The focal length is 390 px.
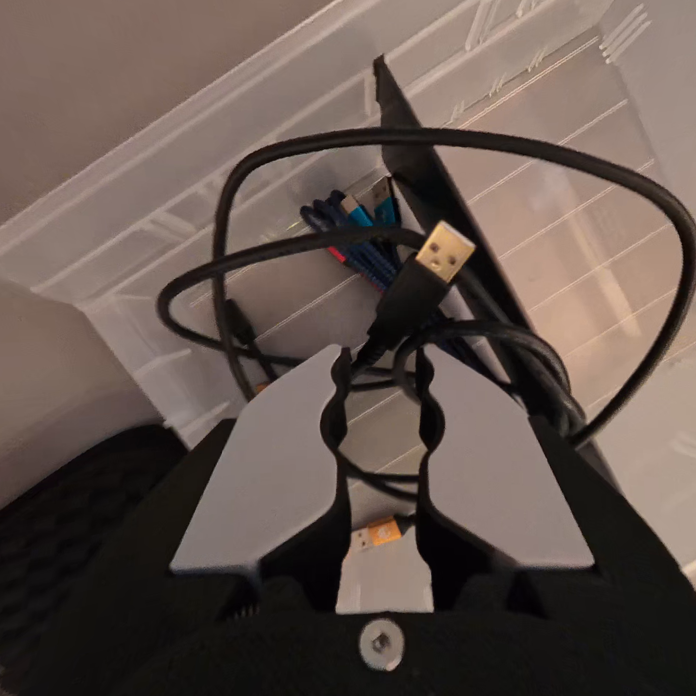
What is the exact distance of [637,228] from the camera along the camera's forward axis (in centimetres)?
20.7

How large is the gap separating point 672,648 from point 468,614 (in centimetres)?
2.8

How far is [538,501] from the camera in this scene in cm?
6.9

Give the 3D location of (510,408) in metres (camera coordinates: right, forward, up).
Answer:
(0.042, 0.095, -0.016)

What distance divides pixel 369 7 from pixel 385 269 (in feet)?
0.321

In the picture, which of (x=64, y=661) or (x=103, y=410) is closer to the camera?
(x=64, y=661)

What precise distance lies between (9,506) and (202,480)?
224 millimetres

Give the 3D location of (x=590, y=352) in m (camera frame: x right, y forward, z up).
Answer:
(0.143, 0.214, -0.003)

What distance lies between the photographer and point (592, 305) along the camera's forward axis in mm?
212

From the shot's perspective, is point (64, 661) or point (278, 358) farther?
point (278, 358)

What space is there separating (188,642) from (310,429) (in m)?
0.047

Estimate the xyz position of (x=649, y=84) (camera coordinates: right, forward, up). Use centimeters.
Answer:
(16.1, 20.0, 13.9)

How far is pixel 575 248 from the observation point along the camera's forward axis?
8.26 inches

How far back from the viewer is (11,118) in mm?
224

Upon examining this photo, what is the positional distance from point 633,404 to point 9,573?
364 mm

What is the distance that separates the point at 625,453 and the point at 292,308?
0.192 meters

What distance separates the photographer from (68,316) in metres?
0.232

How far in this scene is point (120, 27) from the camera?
0.216 m

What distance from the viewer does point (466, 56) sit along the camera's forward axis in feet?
0.524

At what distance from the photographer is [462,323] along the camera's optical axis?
126 mm
